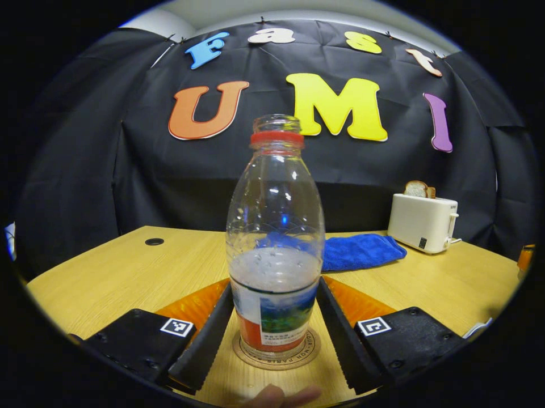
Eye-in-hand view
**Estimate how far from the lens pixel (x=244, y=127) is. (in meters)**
The camera is 0.474 m from pixel (x=244, y=127).

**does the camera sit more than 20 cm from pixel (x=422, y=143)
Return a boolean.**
true

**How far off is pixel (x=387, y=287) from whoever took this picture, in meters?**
Roughly 0.202 m.

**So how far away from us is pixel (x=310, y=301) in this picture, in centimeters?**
I'd estimate 10.0 cm.

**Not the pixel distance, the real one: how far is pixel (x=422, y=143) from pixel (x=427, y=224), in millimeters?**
~369 mm

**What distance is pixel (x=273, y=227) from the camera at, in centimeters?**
8.9 cm, roughly.

